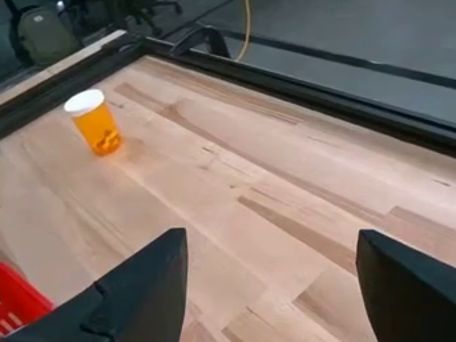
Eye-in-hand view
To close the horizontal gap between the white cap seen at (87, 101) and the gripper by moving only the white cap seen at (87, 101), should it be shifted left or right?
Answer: right
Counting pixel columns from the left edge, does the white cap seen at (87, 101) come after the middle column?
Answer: no
